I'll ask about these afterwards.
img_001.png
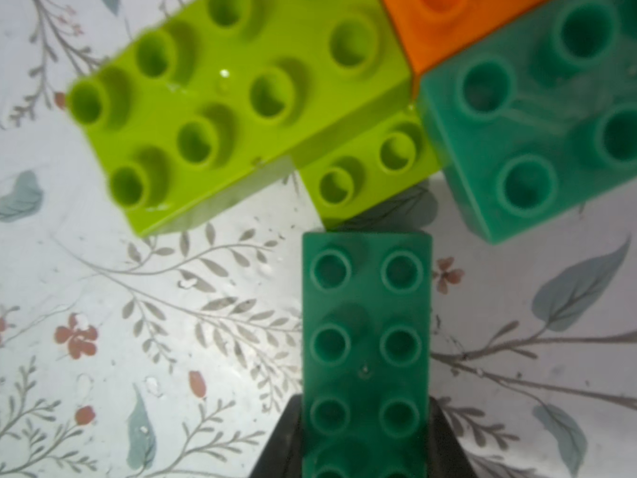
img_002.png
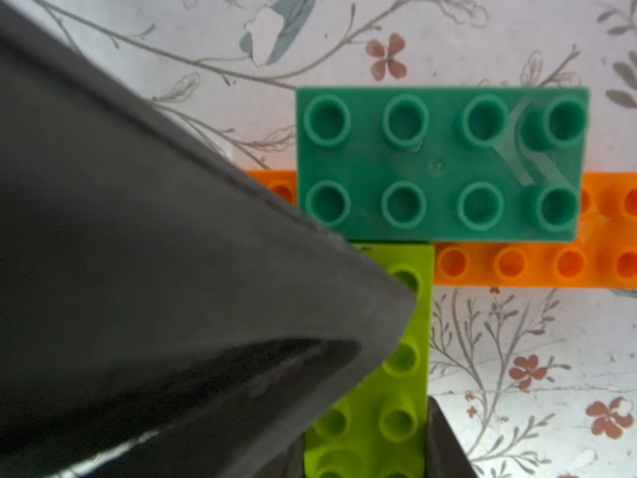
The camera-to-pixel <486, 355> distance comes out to 110 mm.
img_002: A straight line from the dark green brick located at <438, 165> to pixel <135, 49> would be 108 mm long.
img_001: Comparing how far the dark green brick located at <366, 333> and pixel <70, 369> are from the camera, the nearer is the dark green brick located at <366, 333>.
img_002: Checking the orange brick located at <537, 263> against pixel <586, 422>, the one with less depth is the orange brick located at <537, 263>.
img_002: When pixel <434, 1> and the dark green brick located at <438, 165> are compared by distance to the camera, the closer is the dark green brick located at <438, 165>.
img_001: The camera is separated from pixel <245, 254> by 110 mm.
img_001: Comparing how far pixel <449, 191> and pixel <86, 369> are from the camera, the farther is pixel <86, 369>.
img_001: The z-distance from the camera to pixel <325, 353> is 77 mm.
